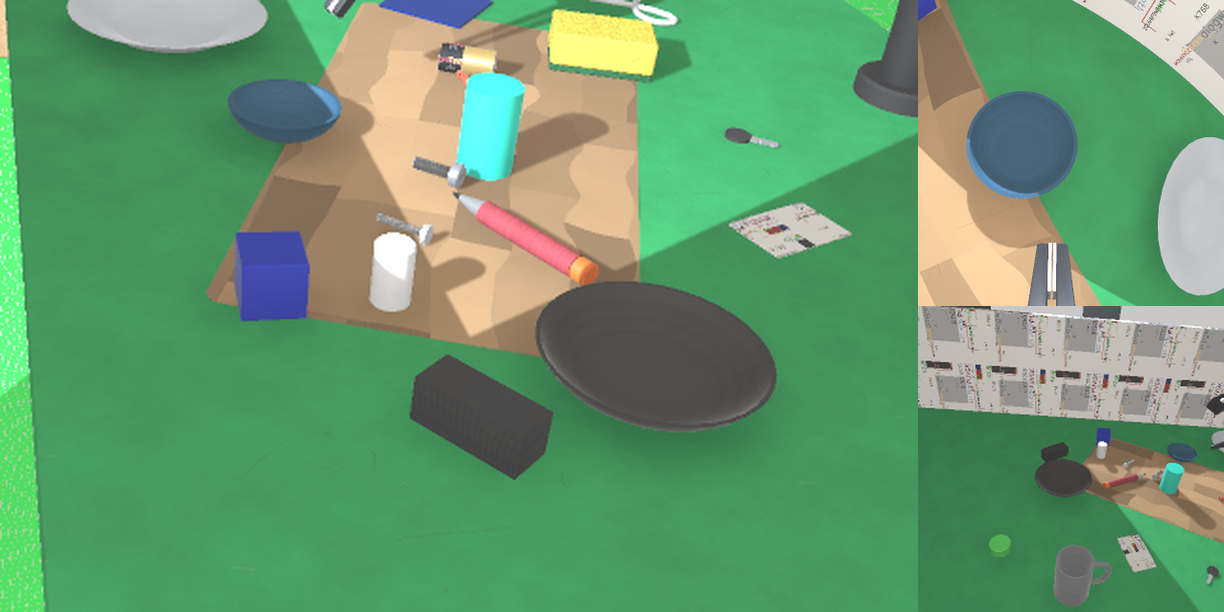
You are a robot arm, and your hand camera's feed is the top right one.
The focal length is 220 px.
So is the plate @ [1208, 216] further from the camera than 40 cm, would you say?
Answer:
no
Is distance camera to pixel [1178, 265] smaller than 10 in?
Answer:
yes
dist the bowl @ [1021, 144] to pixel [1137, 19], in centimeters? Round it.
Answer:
approximately 37 cm
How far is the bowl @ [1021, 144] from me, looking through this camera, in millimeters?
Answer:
approximately 193 mm
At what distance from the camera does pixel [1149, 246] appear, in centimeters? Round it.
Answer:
approximately 20 cm
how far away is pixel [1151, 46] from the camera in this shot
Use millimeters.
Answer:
approximately 423 mm
